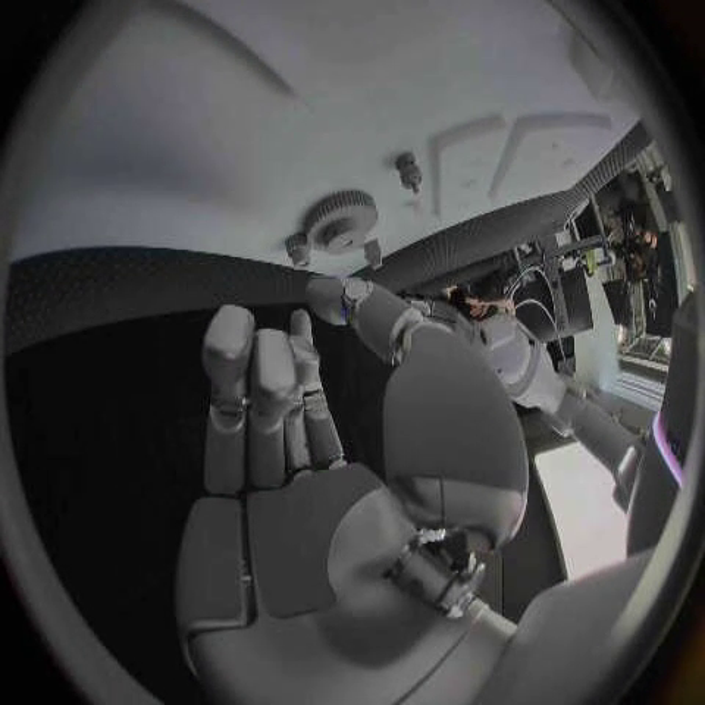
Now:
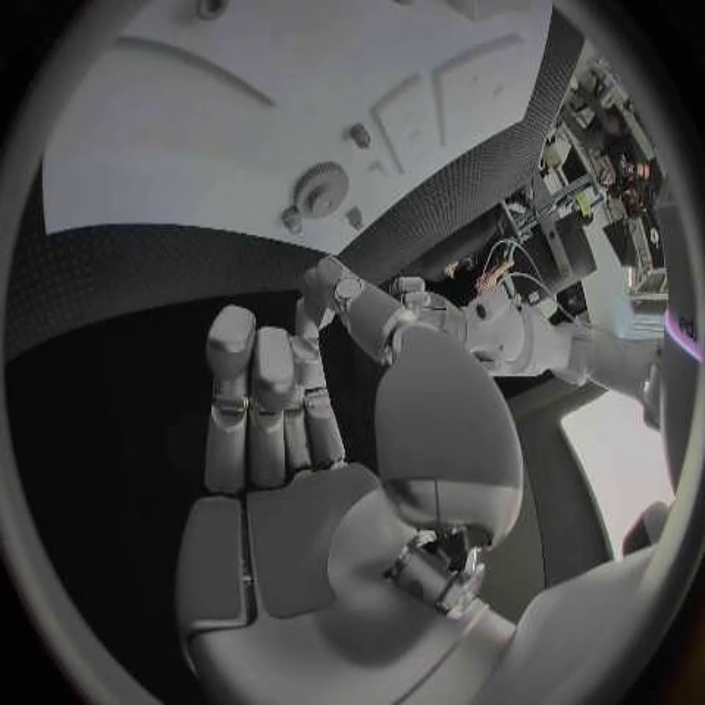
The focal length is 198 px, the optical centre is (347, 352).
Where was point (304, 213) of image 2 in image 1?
[315, 245]
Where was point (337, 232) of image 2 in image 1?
[347, 262]
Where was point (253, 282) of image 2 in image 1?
[243, 299]
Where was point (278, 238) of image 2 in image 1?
[277, 262]
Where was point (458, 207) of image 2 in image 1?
[476, 248]
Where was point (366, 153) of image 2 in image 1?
[408, 192]
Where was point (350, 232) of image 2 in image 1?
[362, 262]
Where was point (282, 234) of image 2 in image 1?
[283, 259]
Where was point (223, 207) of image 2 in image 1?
[208, 229]
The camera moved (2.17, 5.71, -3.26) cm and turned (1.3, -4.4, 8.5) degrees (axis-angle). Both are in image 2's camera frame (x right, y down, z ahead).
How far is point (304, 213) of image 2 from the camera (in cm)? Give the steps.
Same point in image 1: (315, 245)
Lens distortion: too large to triangulate
Estimated depth ≈ 19.0 cm
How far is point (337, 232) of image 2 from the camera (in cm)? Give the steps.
Same point in image 1: (347, 262)
Lens distortion: too large to triangulate
Estimated depth ≈ 28.6 cm
